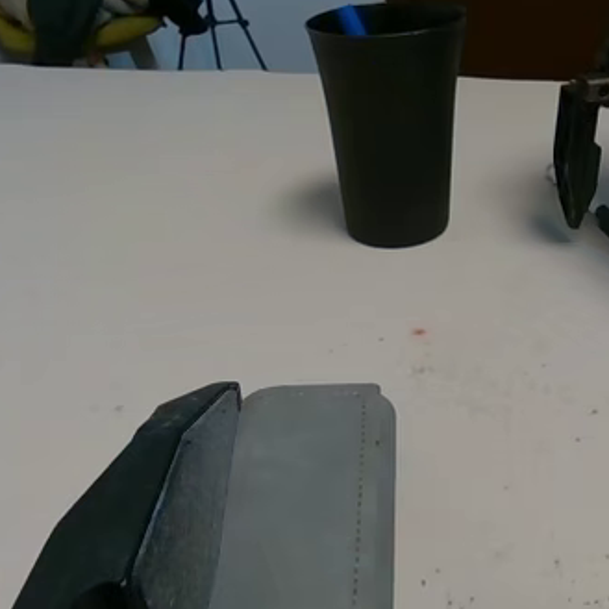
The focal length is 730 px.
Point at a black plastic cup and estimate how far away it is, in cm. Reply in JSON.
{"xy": [389, 80], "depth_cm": 34.3}
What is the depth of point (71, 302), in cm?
37.8
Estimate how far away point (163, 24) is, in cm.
163.8
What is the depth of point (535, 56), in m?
2.055
